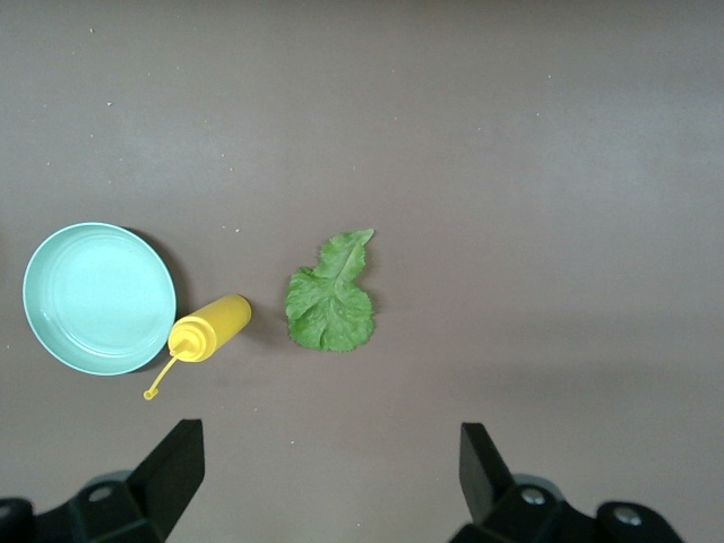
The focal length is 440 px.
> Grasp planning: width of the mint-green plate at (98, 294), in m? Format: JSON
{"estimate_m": 0.199}
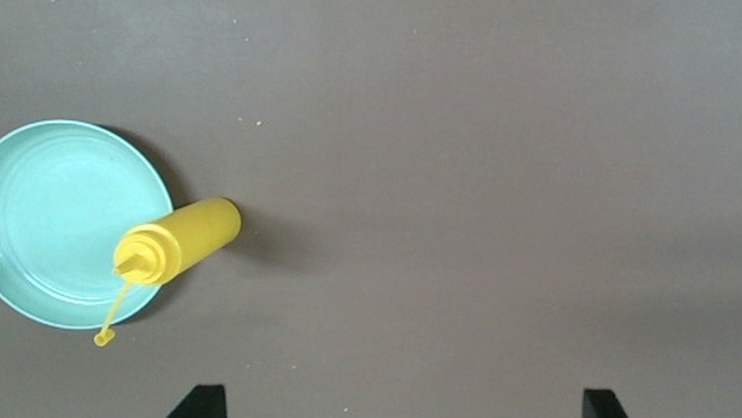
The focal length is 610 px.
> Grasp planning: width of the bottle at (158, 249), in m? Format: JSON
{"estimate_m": 0.042}
